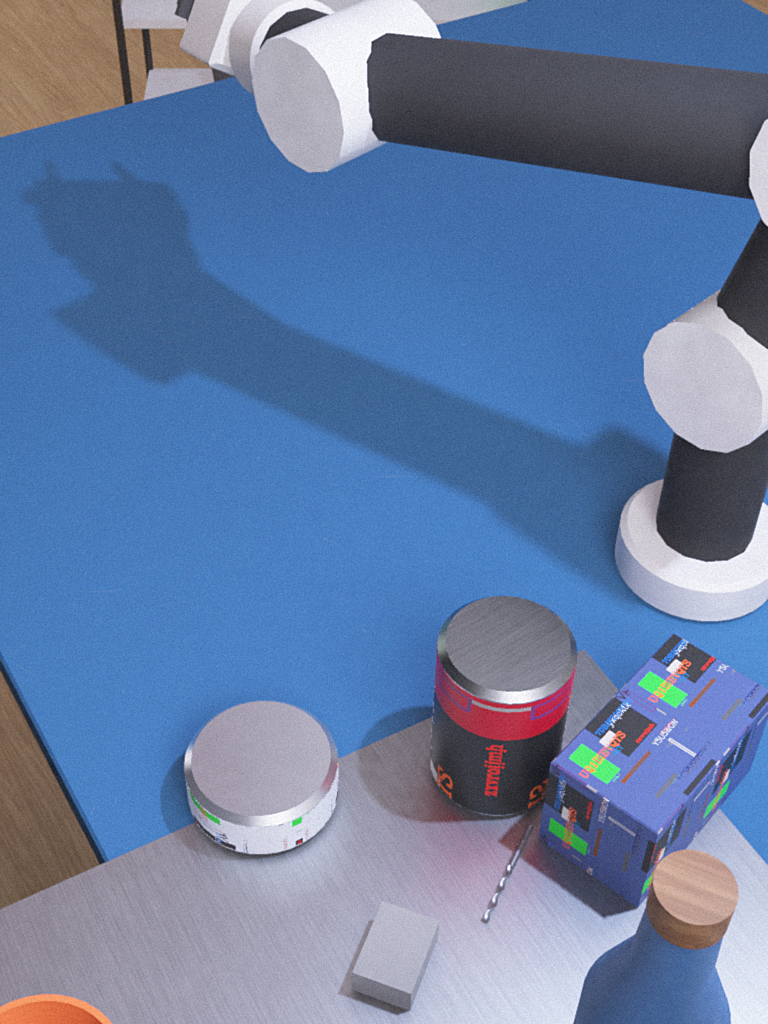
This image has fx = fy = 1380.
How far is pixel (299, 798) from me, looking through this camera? 743 mm.
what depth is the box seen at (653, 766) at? 716 mm.
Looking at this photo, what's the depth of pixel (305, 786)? 748 mm.
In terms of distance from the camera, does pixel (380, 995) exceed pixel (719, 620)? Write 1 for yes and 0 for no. 0
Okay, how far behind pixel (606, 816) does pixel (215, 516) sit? 239 mm.
